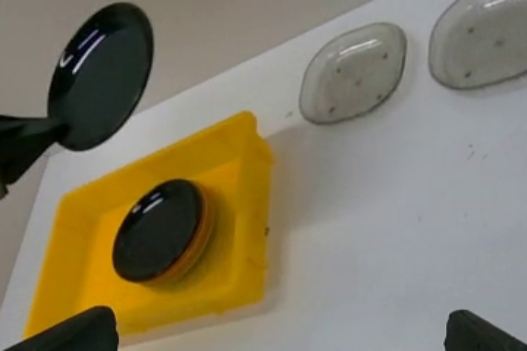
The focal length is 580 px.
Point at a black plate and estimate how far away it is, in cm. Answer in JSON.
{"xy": [103, 68], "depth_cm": 54.6}
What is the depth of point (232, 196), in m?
0.736
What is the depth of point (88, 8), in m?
0.788
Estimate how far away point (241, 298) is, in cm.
61.4
